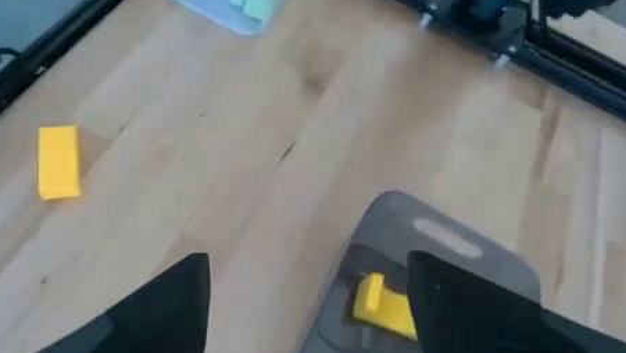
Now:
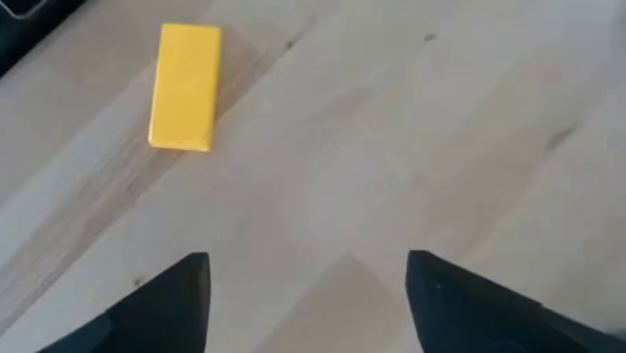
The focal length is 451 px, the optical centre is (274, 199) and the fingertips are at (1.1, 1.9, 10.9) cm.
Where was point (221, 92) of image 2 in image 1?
[81, 161]
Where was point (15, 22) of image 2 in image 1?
out of view
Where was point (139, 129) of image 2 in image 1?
[31, 192]
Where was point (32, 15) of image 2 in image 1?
out of view
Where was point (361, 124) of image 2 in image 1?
[172, 165]
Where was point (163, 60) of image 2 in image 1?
[42, 148]
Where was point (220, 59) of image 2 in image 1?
[78, 143]
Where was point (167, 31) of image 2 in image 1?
[42, 131]
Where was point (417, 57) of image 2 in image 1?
[198, 125]
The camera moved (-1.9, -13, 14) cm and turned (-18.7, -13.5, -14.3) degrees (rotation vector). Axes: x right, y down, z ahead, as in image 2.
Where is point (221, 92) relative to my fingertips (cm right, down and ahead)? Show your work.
Match in image 1: (81, 161)
Lens distortion: small
Without the rotation = (81, 161) rotated by (18.7, 13.5, 14.3) degrees = (219, -25)
Parallax in y = -25 - 92 = -117 px
Pixels from centre = -25 - 199 = -224 px
Depth = (focal length × move down - pixels from centre × move ahead) / parallax = (451 × (-13) - (-224) × 14) / (-117) = (-5863 - (-3136)) / (-117) = -2727 / (-117) = 23.3 cm
Right of the camera = (x - centre x) × depth / focal length = (221 - 274) × 23.3 / 451 = -2.7 cm
Down from the camera = (y - centre y) × depth / focal length = (92 - 199) × 23.3 / 451 = -5.5 cm
Offset = (right, down, depth) - fingertips = (-2.7, -5.5, 23.3) - (1.1, 1.9, 10.9) = (-3.8, -7.4, 12.4) cm
If I closed now, would that point be between the fingertips? no
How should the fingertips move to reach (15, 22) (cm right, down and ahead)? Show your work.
Match in image 1: out of view, so can't triangulate
Depth by eye ≈ 22.6 cm
Right of the camera ≈ -13.2 cm
Down from the camera ≈ -9.0 cm
Offset = (right, down, depth) - fingertips = (-13.2, -9.0, 22.6) - (1.1, 1.9, 10.9) = (-14.3, -10.9, 11.7) cm
If I closed now, would that point be between the fingertips? no
